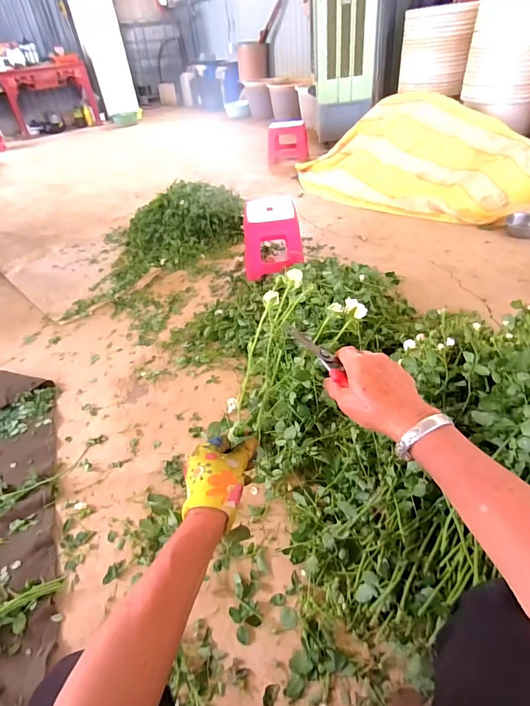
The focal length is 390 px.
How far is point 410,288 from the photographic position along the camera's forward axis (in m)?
1.586

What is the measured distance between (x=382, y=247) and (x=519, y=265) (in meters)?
0.570

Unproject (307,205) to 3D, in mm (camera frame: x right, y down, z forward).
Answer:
(265, -923, 2495)

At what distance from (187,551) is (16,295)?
75.37 inches

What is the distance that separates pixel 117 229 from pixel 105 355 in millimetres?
1319

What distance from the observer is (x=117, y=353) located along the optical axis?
4.645 ft

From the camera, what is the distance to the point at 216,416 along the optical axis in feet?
3.723

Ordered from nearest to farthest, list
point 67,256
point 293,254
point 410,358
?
point 410,358 < point 293,254 < point 67,256

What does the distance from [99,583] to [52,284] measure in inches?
61.49

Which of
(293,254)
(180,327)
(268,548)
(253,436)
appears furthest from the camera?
(293,254)

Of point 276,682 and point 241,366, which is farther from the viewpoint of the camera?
point 241,366

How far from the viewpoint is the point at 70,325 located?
5.283ft

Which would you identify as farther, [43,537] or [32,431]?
[32,431]

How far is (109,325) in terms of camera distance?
5.205 ft

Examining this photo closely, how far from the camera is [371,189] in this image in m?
2.381

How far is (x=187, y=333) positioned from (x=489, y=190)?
177.7 centimetres

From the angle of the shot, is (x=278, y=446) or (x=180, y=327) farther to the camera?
(x=180, y=327)

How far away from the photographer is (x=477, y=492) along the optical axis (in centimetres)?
32.8

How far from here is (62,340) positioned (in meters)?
1.529

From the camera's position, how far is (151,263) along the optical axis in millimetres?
1939

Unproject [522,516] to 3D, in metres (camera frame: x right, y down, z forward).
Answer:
(0.208, 0.132, 0.307)

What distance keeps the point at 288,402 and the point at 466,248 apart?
129.9 centimetres

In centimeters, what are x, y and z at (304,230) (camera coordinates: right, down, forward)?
(21.3, -65.6, 213.6)
